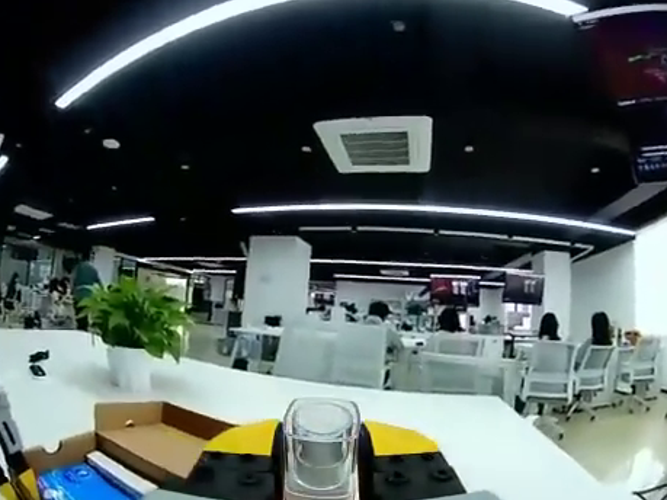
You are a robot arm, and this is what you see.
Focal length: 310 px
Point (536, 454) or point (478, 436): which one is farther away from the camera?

point (478, 436)

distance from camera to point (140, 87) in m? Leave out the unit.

1.94

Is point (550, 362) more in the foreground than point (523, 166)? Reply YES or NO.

YES

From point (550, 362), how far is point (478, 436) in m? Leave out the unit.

2.42

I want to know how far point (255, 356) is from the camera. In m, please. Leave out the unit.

4.27

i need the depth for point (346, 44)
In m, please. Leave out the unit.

1.69

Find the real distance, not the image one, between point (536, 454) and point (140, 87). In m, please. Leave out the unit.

3.12

